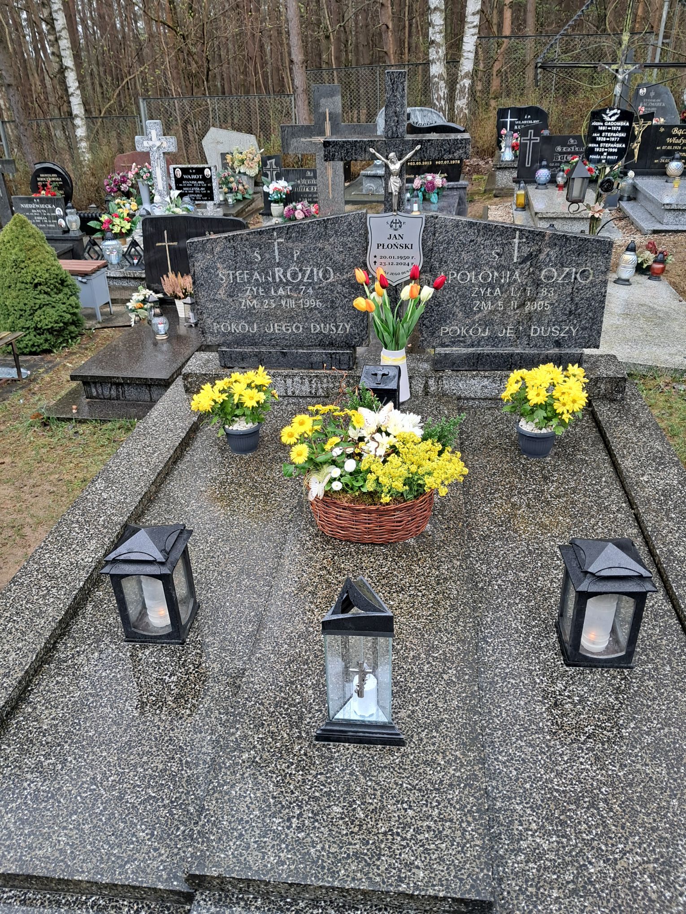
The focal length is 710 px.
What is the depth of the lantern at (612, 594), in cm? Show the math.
Endpoints: (606, 539), (606, 667)
Real size: about 26.9 cm
Size in the image = 667 - 539 = 128 px
Depth = focal length * real size / size in the image = 710 * 26.9 / 128 = 149.2 cm
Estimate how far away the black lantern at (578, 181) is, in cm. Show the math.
Endpoints: (580, 158), (571, 203)
Real size: about 30.4 cm
Size in the image = sqrt((580 - 571)^2 + (203 - 158)^2) = 46 px
Depth = focal length * real size / size in the image = 710 * 30.4 / 46 = 469.2 cm
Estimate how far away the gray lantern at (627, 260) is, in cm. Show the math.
Endpoints: (633, 240), (622, 285)
Real size: about 30.1 cm
Size in the image = sqrt((633 - 622)^2 + (285 - 240)^2) = 46 px
Depth = focal length * real size / size in the image = 710 * 30.1 / 46 = 464.6 cm
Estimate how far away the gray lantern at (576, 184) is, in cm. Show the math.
Endpoints: (580, 158), (571, 203)
Real size: about 30.3 cm
Size in the image = sqrt((580 - 571)^2 + (203 - 158)^2) = 46 px
Depth = focal length * real size / size in the image = 710 * 30.3 / 46 = 467.7 cm
